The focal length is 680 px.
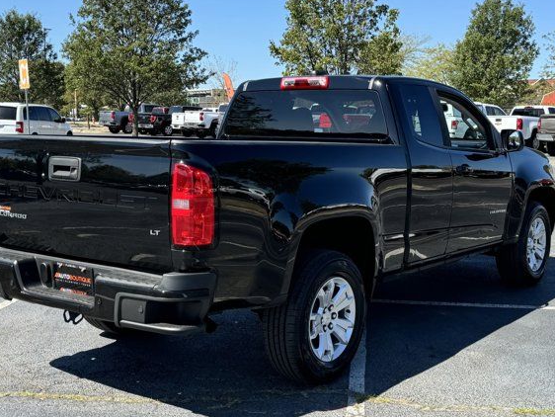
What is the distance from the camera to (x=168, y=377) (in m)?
4.31

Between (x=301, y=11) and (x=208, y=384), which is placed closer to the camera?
(x=208, y=384)

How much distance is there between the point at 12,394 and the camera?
158 inches

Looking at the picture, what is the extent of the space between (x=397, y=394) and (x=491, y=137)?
2857 millimetres

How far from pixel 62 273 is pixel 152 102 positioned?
192 feet

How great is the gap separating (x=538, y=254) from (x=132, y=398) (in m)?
4.56

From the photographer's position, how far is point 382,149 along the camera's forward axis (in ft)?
14.9

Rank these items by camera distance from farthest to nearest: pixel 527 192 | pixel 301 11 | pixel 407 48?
pixel 407 48
pixel 301 11
pixel 527 192

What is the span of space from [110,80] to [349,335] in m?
30.1

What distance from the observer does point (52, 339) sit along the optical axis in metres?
5.00

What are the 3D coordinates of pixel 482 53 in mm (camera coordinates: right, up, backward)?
(12679, 9562, -42319)

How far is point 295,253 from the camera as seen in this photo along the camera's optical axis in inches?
152

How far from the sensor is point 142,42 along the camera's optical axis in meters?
31.5

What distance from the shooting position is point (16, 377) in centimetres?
426

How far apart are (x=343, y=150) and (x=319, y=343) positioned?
119 centimetres

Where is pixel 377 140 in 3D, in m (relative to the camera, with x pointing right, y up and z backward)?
(0.71, 0.48, -4.84)

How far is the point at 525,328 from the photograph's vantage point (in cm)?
540

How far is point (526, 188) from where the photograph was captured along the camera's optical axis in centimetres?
639

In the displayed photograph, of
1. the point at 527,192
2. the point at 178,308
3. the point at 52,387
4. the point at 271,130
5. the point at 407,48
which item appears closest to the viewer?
the point at 178,308

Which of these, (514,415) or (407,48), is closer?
(514,415)

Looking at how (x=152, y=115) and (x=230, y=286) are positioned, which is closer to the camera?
(x=230, y=286)

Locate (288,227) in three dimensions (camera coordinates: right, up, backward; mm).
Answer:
(63, -106, -3769)

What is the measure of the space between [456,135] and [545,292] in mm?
1931
